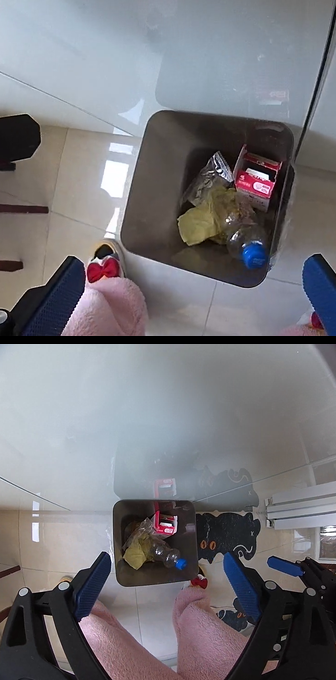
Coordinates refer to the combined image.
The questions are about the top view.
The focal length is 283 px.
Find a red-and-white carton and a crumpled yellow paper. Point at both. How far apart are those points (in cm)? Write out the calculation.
Red-and-white carton: pixel (257, 182), depth ≈ 41.5 cm
Crumpled yellow paper: pixel (204, 223), depth ≈ 45.7 cm
Offset in the image plane ≈ 10.2 cm
Depth offset = 45.7 - 41.5 = 4.2 cm
Total distance = √(offset in the image plane² + depth offset²) = √(10.2² + 4.2²) = 11.0 cm
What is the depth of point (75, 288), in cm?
9.7
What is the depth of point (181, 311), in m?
0.72
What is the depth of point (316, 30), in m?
0.13
